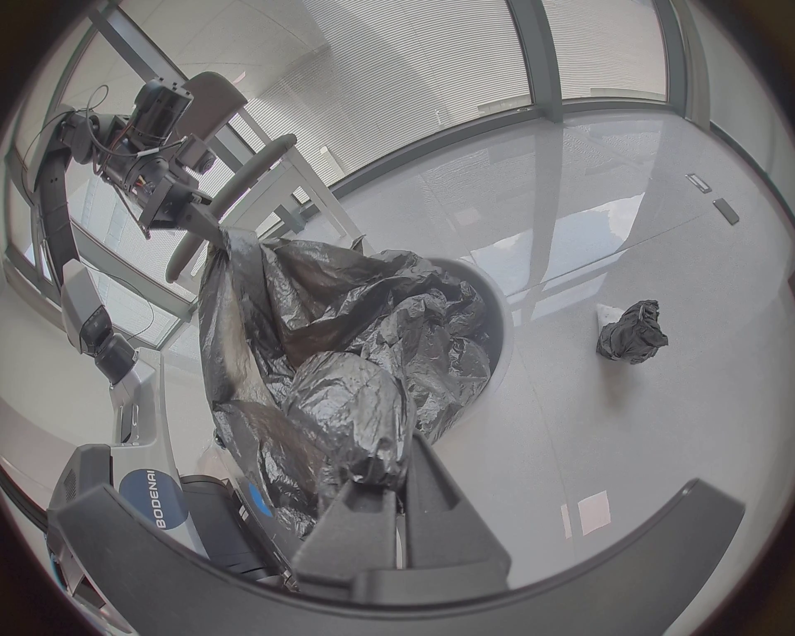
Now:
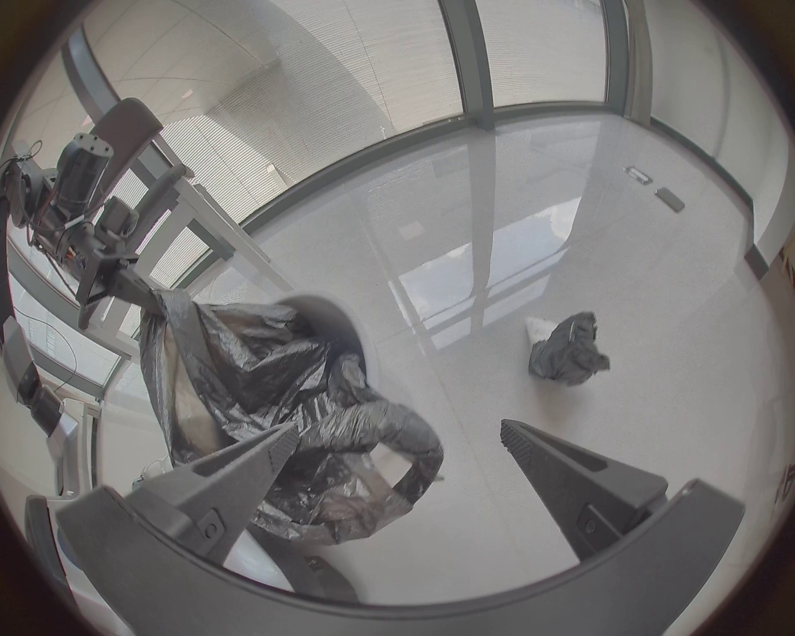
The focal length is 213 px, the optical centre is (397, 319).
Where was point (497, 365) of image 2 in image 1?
[573, 341]
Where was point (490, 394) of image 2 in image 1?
[565, 365]
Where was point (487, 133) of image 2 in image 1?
[556, 126]
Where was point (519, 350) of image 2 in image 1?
[592, 330]
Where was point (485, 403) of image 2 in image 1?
[560, 372]
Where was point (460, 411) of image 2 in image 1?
[539, 377]
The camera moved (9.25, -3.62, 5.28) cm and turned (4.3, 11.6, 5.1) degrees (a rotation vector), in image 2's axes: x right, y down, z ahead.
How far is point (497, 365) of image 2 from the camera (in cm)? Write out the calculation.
Match in image 1: (573, 341)
Lens distortion: too large to triangulate
Estimated depth ≈ 33.6 cm
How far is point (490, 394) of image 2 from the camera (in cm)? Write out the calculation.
Match in image 1: (565, 365)
Lens distortion: too large to triangulate
Estimated depth ≈ 31.9 cm
